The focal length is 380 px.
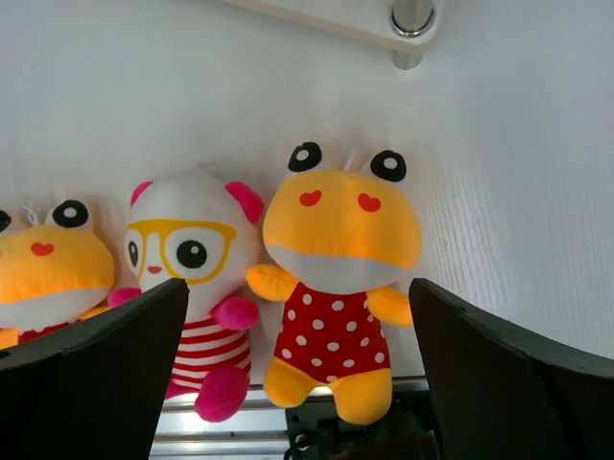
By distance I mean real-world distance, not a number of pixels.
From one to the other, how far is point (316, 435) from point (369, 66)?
326mm

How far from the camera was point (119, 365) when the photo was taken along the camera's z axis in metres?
0.10

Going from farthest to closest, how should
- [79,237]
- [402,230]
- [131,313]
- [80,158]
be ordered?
[80,158], [79,237], [402,230], [131,313]

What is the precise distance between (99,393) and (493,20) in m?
0.36

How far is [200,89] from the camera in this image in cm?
34.9

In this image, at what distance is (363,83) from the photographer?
0.32m

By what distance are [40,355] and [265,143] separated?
0.936ft

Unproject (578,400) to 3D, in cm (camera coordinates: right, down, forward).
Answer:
(4.2, 2.6, 5.7)

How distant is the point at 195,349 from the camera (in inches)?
11.64

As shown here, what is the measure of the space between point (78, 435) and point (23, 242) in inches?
11.86

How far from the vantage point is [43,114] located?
386mm

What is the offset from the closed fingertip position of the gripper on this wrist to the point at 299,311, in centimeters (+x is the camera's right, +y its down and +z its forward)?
(-0.1, 3.8, 12.7)

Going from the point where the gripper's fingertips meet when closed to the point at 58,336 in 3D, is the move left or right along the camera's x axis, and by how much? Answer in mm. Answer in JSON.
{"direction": "left", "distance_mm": 55}

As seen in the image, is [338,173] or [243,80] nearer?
[338,173]

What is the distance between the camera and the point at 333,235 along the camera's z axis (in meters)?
0.25

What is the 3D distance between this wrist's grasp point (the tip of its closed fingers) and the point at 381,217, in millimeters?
115

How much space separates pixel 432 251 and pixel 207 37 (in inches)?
11.02

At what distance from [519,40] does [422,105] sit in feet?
0.29

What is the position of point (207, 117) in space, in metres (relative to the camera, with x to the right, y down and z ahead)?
(-0.092, -0.108, 0.349)

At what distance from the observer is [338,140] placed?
326 millimetres

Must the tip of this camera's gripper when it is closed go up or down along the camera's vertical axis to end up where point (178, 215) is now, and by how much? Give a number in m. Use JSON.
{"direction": "up", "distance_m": 0.033}

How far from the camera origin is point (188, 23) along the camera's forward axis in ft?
1.14

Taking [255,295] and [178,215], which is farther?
[255,295]

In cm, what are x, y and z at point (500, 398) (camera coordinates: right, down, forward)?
(4.2, 3.5, 8.0)

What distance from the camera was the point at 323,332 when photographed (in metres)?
0.27

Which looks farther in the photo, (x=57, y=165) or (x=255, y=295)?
(x=57, y=165)

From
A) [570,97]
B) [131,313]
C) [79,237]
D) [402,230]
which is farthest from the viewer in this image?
[79,237]
